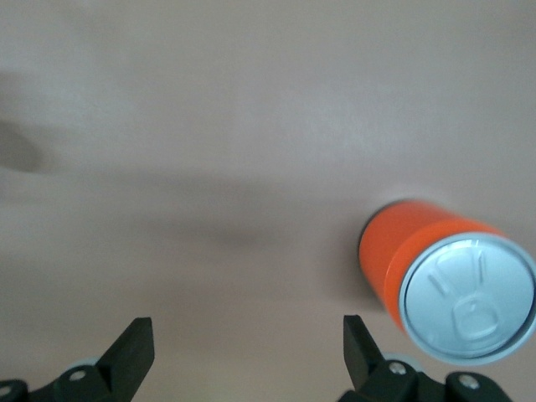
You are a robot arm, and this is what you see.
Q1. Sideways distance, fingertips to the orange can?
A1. 0.23 m to the right

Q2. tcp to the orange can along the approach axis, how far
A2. About 0.21 m

